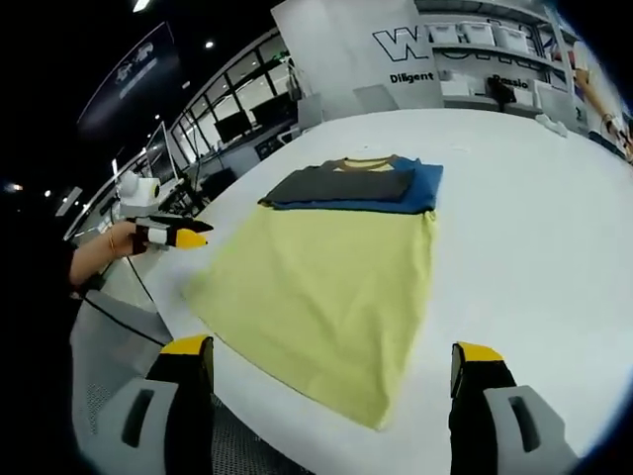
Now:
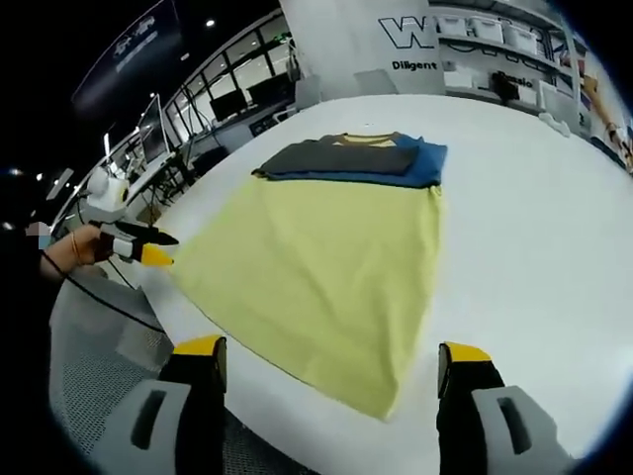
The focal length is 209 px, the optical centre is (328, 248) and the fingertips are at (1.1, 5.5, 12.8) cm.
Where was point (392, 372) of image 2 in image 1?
[384, 388]
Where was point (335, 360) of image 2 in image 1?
[335, 377]
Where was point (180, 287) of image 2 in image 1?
[195, 311]
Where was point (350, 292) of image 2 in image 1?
[348, 317]
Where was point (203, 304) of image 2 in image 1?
[216, 327]
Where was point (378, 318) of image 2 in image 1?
[372, 340]
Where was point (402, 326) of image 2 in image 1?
[394, 346]
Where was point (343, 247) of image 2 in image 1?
[342, 276]
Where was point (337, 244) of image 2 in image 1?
[337, 273]
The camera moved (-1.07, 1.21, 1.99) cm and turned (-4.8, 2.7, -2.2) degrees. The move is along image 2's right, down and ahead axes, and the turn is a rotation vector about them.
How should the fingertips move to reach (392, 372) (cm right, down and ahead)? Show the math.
Match in image 1: (384, 388)
Lens distortion: large, but it has little effect on this depth
Without the rotation = (384, 388) rotated by (4.8, -2.7, 2.2) degrees = (366, 364)
Parallax in x = 366 - 392 = -26 px
Pixels from centre = 366 - 328 = 38 px
Depth = (focal length * move right - pixels from centre * move ahead) / parallax = (209 * (-1.07) - 38 * 1.99) / (-26) = (-223.63 - 75.62) / (-26) = -299.25 / (-26) = 11.5 cm
Right of the camera ≈ 4.2 cm
Down from the camera ≈ 8.2 cm
From the fingertips = (right, down, depth) - fingertips = (4.2, 8.2, 11.5) - (1.1, 5.5, 12.8) = (3.1, 2.7, -1.3) cm
Between the fingers? no
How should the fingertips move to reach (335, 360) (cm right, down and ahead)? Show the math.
Match in image 1: (335, 377)
Lens distortion: too large to triangulate
Depth ≈ 13.3 cm
Right of the camera ≈ 0.5 cm
Down from the camera ≈ 8.0 cm
From the fingertips = (right, down, depth) - fingertips = (0.5, 8.0, 13.3) - (1.1, 5.5, 12.8) = (-0.6, 2.5, 0.5) cm
Between the fingers? no
